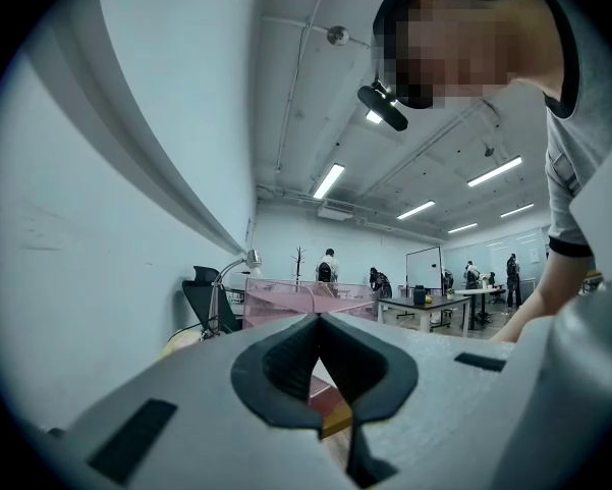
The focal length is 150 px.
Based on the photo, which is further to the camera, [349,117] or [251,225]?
[251,225]

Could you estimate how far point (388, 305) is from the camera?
71.92 inches

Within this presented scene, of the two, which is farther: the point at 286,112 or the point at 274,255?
the point at 274,255

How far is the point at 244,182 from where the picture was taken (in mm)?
2400

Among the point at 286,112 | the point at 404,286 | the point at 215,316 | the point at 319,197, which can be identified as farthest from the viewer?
the point at 404,286

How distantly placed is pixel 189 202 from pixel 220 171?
17.63 inches

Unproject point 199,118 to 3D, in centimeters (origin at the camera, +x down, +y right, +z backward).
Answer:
(-77.7, -68.4, -68.0)

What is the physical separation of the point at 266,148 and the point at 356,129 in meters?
1.662

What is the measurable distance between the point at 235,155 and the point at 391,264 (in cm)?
568.4

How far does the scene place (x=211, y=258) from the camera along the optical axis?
179.1 centimetres

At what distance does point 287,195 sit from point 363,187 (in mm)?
2117

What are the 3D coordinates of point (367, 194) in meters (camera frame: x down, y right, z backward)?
(-1.441, 1.722, -4.002)

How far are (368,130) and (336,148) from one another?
711 millimetres

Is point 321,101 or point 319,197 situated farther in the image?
point 319,197

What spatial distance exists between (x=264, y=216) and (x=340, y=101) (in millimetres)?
3479

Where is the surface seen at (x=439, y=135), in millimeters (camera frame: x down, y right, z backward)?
(-1918, 2339, -1772)

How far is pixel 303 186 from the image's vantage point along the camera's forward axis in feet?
12.879

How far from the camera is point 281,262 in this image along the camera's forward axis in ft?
14.298

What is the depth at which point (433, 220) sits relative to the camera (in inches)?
217.73

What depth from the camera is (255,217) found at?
4373 mm

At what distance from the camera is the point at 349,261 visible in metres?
4.844

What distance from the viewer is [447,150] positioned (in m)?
2.198

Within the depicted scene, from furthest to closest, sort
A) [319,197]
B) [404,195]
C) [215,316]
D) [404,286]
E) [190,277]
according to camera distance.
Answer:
[404,286], [404,195], [319,197], [190,277], [215,316]
